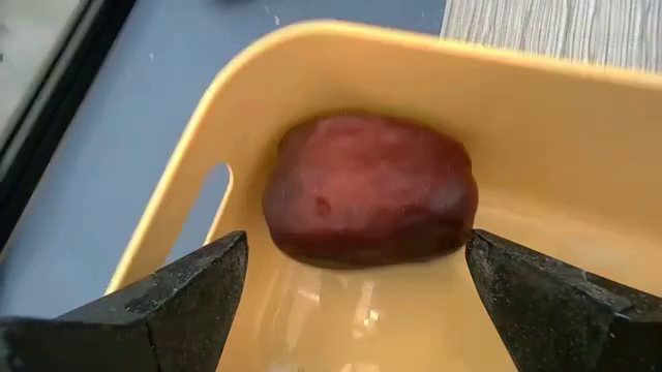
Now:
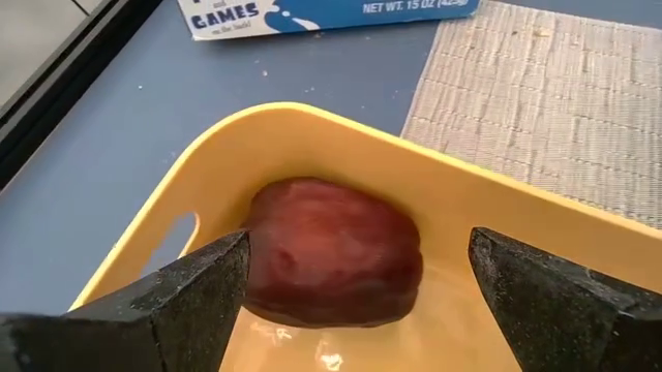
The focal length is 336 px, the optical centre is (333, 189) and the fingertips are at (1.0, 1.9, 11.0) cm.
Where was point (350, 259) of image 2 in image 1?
[394, 195]
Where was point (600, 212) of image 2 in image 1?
out of view
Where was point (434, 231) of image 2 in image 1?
[490, 153]
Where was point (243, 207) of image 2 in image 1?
[272, 153]
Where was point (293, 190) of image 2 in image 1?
[322, 129]
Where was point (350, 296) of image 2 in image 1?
[397, 234]
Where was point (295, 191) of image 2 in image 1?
[325, 130]
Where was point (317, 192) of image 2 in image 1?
[348, 129]
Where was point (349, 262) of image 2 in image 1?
[393, 199]
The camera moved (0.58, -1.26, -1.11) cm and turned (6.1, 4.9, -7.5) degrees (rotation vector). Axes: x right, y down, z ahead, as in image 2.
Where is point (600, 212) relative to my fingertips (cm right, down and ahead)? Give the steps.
Match in image 1: out of view, so can't triangulate
Depth by eye ≈ 9.3 cm
Right of the camera = (x - centre x) × depth / focal length = (600 - 333) × 9.3 / 336 = 7.4 cm
Down from the camera = (y - centre y) × depth / focal length = (212 - 189) × 9.3 / 336 = 0.6 cm
Offset = (right, down, depth) - fingertips = (7.4, 0.6, 9.3) - (1.0, 1.9, 11.0) = (6.4, -1.3, -1.7) cm
Would the fingertips close on that exact spot? no
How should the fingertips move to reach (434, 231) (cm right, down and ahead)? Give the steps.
Match in image 1: (490, 153)
Lens distortion: small
Without the rotation = (490, 153) rotated by (-6.1, -4.9, 7.5) degrees = (457, 208)
Disparity in x = 457 - 434 = 23 px
Pixels from centre = 457 - 333 = 124 px
Depth = (focal length × move right - pixels from centre × move ahead) / disparity = (336 × 0.58 - 124 × (-1.11)) / 23 = (194.88 - (-137.64)) / 23 = 332.52 / 23 = 14.5 cm
Right of the camera = (x - centre x) × depth / focal length = (434 - 333) × 14.5 / 336 = 4.4 cm
Down from the camera = (y - centre y) × depth / focal length = (231 - 189) × 14.5 / 336 = 1.8 cm
Offset = (right, down, depth) - fingertips = (4.4, 1.8, 14.5) - (1.0, 1.9, 11.0) = (3.4, -0.1, 3.5) cm
Would the fingertips close on that exact spot? no
